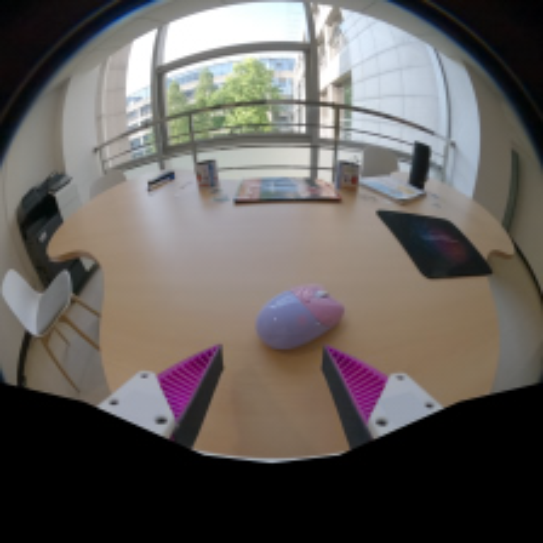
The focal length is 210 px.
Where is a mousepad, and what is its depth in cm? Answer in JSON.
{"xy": [437, 246], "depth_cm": 35.8}
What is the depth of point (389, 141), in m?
1.518
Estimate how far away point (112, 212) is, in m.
0.570
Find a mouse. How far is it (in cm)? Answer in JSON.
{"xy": [294, 318], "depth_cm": 20.6}
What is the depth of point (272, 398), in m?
0.174
